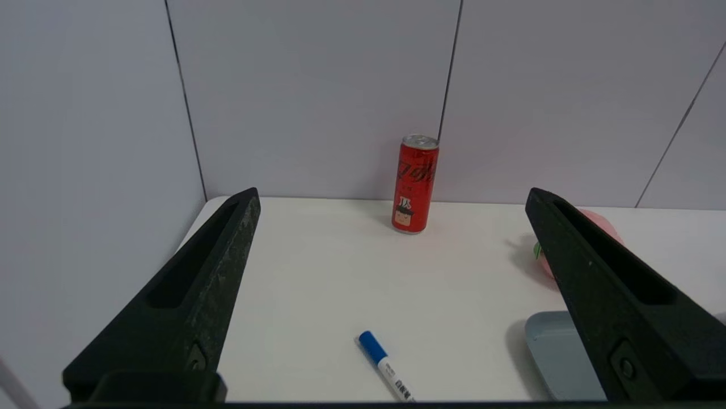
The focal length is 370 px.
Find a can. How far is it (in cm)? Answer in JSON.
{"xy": [417, 157], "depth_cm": 51.2}
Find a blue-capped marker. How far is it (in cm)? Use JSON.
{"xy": [371, 347], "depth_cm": 38.6}
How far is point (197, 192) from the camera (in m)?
0.63
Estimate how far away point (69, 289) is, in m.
0.33
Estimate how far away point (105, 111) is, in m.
0.37
